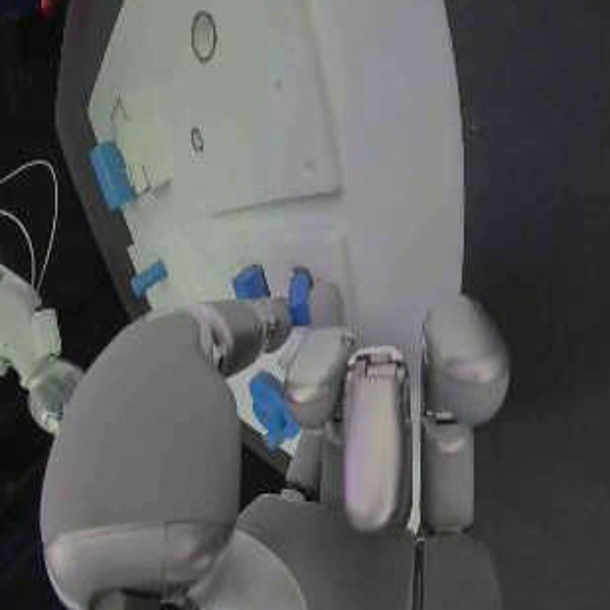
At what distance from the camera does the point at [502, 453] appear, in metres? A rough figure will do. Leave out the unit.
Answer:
0.11
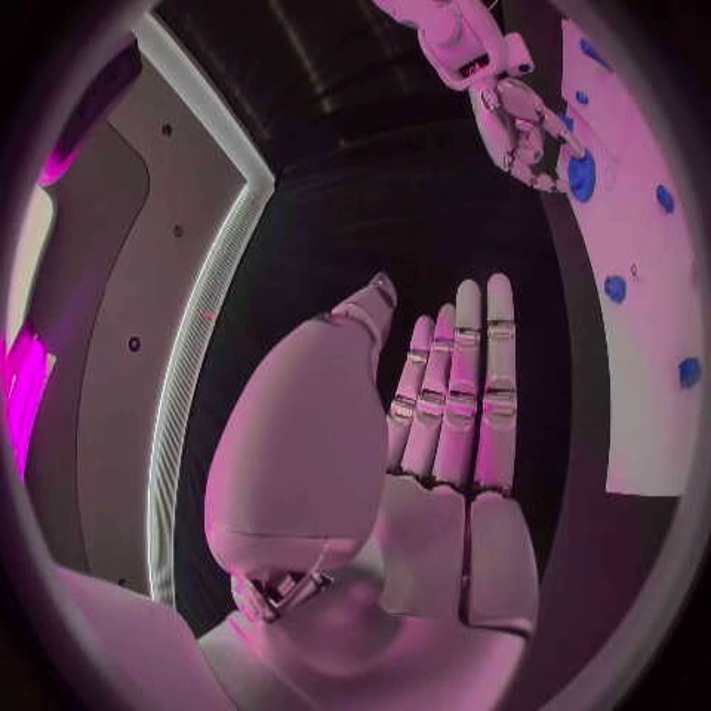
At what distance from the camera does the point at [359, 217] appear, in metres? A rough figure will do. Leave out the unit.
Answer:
0.89
